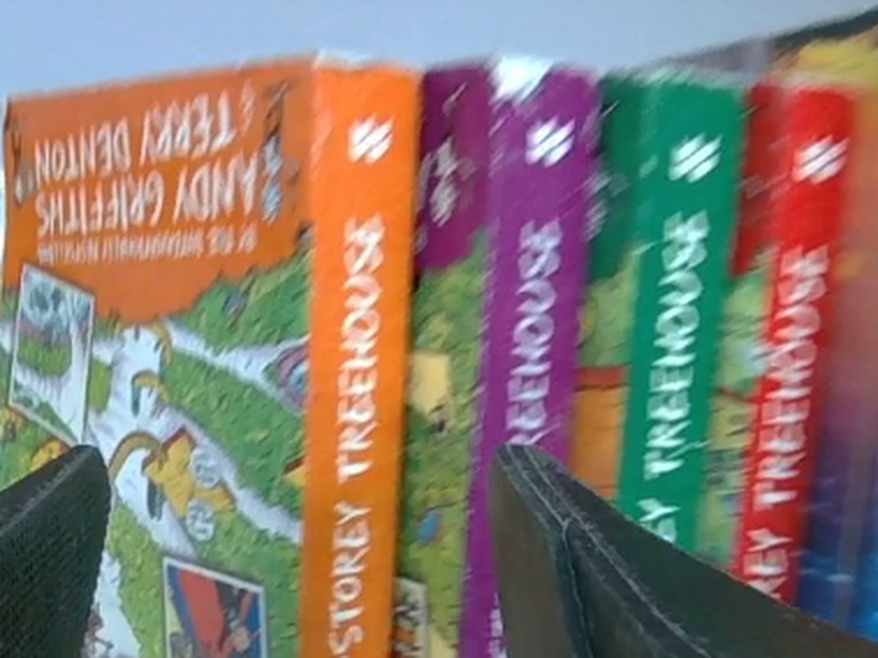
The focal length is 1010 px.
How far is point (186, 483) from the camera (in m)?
0.202
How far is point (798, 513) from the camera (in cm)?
17.9
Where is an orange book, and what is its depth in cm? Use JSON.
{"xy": [216, 184], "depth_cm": 18.7}
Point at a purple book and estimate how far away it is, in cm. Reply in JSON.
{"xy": [510, 107], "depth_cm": 16.5}
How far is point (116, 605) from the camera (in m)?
0.225
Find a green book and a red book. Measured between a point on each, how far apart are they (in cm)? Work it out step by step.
Green book: at (672, 110), depth ≈ 16.8 cm
Red book: at (802, 110), depth ≈ 16.9 cm
Difference in the image plane ≈ 2.2 cm
Depth difference = 16.9 - 16.8 = 0.1 cm
Distance = √(difference in the image plane² + depth difference²) = √(2.2² + 0.1²) = 2.2 cm
